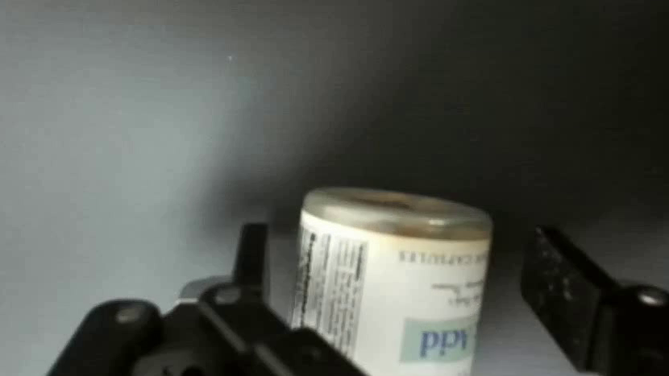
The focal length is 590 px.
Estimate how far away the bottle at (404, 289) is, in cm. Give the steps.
Real size ≈ 4.6 cm
Edges: (297, 274), (482, 300)
Size in the image = √((482 - 297)² + (300 - 274)²) = 187 px
Distance = focal length · real size / size in the image = 590 · 4.6 / 187 = 14.5 cm
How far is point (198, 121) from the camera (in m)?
0.187
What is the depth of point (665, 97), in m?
0.172
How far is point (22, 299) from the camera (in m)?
0.201
